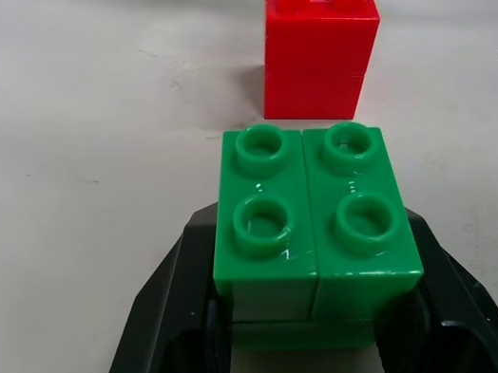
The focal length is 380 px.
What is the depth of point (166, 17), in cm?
16.8
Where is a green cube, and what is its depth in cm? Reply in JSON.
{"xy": [316, 219], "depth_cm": 6.8}
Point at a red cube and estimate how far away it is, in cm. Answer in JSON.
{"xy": [319, 46], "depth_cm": 11.1}
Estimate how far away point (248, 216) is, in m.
0.067
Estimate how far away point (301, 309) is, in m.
0.070
